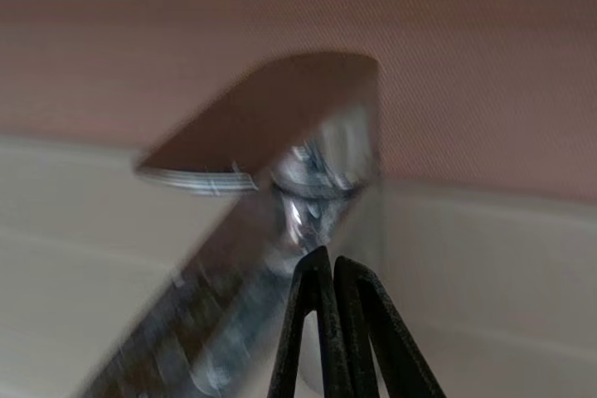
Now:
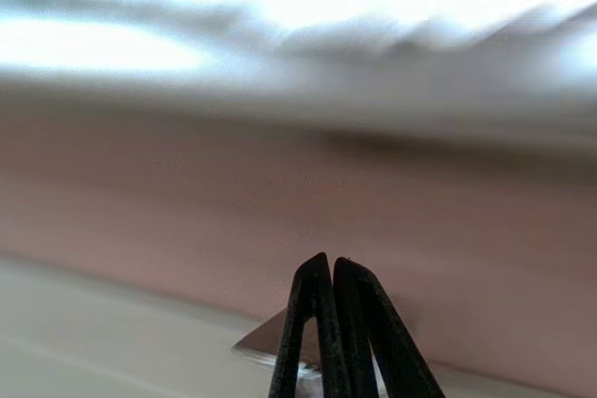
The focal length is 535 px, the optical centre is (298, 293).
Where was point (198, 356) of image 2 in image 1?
[177, 218]
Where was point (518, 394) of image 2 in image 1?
[509, 207]
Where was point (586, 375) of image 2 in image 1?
[581, 172]
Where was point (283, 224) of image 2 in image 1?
[247, 31]
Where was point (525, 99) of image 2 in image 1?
out of view
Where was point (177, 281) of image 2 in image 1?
[147, 129]
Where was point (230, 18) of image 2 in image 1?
out of view
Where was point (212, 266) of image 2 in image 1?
[181, 102]
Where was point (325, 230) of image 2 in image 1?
[291, 31]
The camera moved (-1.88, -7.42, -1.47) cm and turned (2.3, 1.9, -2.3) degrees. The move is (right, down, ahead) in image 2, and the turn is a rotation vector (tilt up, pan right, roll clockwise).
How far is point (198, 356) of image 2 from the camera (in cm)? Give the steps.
Same point in image 1: (177, 218)
Lens distortion: small
Without the rotation = (177, 218) rotated by (-2.3, -1.9, 2.3) degrees = (162, 234)
Shift in y = 234 - 356 = -122 px
Pixels from centre = 234 - 293 = -59 px
Depth = (focal length * move down - pixels from centre * move ahead) / shift = (535 * (-7.42) - (-59) * (-1.47)) / (-122) = (-3969.7 - 86.73) / (-122) = -4056.43 / (-122) = 33.2 cm
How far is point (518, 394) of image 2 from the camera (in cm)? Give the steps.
Same point in image 1: (509, 207)
Lens distortion: small
Without the rotation = (509, 207) rotated by (-2.3, -1.9, 2.3) degrees = (490, 238)
Shift in y = 238 - 394 = -156 px
Pixels from centre = 238 - 293 = -55 px
Depth = (focal length * move down - pixels from centre * move ahead) / shift = (535 * (-7.42) - (-55) * (-1.47)) / (-156) = (-3969.7 - 80.85) / (-156) = -4050.55 / (-156) = 26.0 cm
